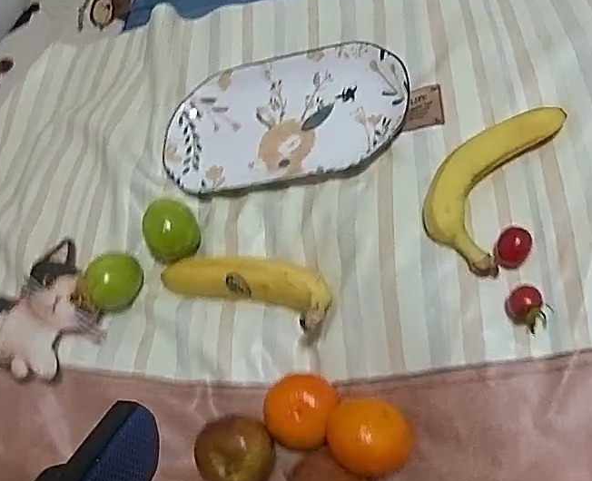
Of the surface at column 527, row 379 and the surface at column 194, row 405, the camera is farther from the surface at column 194, row 405.
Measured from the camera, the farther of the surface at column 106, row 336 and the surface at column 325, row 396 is the surface at column 106, row 336.
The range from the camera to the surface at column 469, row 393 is 37.6 cm.
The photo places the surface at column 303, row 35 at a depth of 60.5 cm.
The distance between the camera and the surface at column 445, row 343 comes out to 39.5 cm.
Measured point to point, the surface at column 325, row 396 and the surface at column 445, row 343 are 9.7 cm apart.
